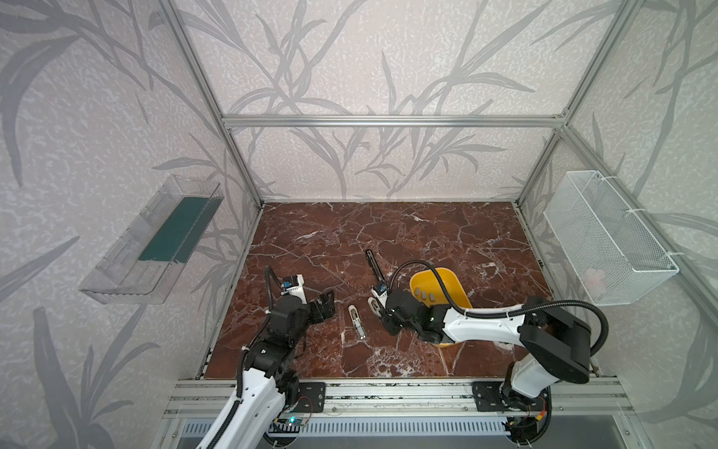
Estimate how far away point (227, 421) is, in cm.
47.9
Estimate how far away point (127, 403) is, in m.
0.634
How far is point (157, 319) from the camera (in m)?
0.721
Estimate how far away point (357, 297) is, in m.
0.948
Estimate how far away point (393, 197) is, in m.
1.275
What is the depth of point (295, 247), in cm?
108.4
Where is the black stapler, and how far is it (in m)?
(371, 260), 1.017 m
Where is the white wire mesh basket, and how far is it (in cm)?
(612, 266), 77.4 cm
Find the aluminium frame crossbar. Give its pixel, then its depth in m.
(228, 121), 0.951 m
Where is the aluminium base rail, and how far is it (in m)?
(184, 399), 0.767 m
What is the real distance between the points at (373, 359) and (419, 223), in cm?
56.2
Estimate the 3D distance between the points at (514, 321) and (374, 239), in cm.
68.0
